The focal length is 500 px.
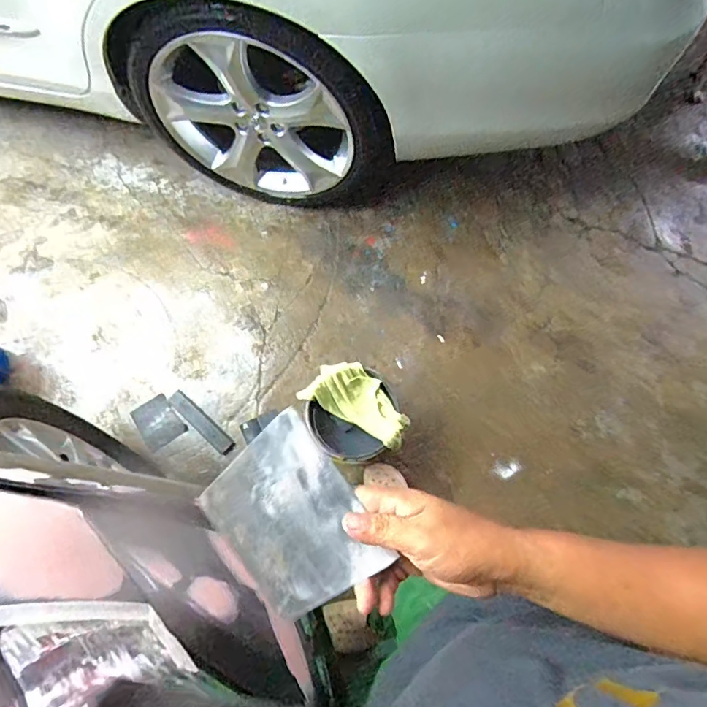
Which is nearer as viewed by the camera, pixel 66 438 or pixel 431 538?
pixel 431 538

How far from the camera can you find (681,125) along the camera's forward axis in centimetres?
186.0

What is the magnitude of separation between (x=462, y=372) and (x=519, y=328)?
23.9 centimetres

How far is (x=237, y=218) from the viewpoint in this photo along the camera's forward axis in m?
1.650

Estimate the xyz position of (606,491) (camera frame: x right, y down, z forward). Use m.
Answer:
(0.722, 0.395, 1.415)

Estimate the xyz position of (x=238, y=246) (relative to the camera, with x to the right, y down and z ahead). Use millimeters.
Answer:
(-376, -350, 1622)

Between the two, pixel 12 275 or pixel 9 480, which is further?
pixel 12 275

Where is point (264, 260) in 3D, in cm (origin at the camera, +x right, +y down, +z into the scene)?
(-28.8, -30.2, 160.8)

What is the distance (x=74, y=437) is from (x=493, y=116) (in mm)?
1535

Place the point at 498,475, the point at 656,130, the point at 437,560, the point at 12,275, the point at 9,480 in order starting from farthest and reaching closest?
the point at 656,130
the point at 12,275
the point at 498,475
the point at 9,480
the point at 437,560

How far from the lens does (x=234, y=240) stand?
1628 mm

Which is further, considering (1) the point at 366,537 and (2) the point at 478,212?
(2) the point at 478,212

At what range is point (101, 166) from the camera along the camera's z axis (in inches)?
67.92

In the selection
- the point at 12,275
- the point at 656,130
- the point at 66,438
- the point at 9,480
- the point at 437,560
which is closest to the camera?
the point at 437,560

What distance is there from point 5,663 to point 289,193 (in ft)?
4.719

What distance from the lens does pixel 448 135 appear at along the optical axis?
1668mm

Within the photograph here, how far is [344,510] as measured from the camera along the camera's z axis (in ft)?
1.262

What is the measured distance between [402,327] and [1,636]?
1.236m

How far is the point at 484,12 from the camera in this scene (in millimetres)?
1320

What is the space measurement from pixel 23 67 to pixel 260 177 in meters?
0.814

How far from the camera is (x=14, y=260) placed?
1.619 metres

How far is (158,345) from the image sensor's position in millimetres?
1547

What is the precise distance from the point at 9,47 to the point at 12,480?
1652mm
